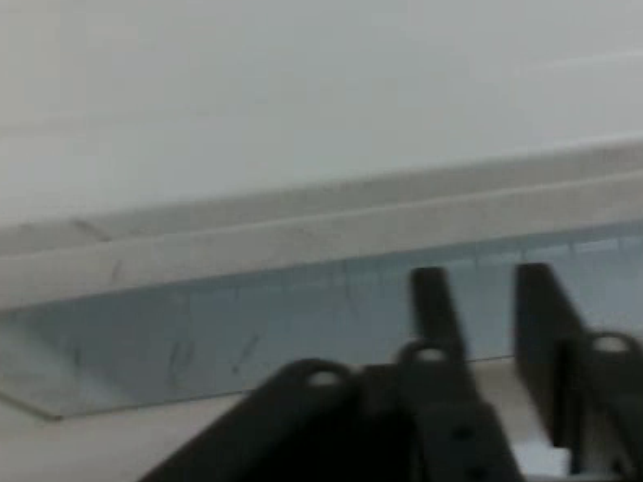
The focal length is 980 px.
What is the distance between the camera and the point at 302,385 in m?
0.142

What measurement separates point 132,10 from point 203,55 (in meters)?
0.021

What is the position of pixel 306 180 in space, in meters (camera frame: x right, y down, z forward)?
(-0.003, -0.013, 0.206)

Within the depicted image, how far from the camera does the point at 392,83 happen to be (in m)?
0.211

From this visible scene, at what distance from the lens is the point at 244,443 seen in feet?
0.421

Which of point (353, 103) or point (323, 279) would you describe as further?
point (323, 279)

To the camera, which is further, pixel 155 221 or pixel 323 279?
pixel 323 279

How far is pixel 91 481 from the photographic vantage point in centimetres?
21.1

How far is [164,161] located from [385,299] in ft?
0.987

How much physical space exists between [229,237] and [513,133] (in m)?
0.067

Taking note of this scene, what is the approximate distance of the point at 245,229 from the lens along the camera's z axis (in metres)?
0.219

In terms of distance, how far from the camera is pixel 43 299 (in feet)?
0.797

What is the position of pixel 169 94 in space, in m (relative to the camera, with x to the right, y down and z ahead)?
(-0.033, -0.032, 0.214)

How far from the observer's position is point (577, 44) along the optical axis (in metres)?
0.210

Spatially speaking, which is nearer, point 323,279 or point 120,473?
point 120,473

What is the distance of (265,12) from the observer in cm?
21.8

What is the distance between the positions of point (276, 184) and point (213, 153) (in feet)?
0.051

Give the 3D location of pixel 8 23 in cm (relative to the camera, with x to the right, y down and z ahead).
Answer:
(-7.1, -4.9, 22.2)

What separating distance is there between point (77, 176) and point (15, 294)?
0.148 feet

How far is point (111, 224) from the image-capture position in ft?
0.694
